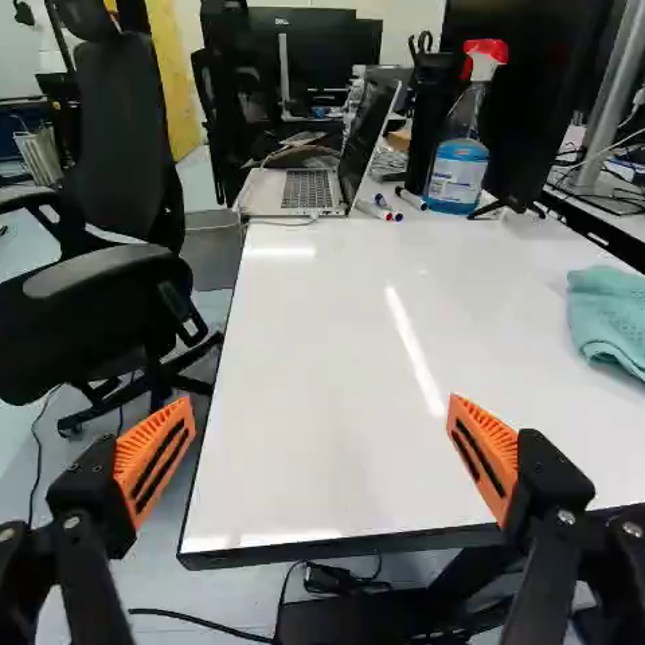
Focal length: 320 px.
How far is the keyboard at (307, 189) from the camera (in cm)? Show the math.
Physical size ≈ 9.8 cm
Edge pixels: (285, 189), (329, 189)
Apparent size = 329 − 285 = 44 px
Distance from the camera = focal length × physical size ÷ apparent size = 320 × 9.8 ÷ 44 = 71.3 cm
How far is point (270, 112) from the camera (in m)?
1.30
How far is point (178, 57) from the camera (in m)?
3.76
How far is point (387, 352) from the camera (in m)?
0.33
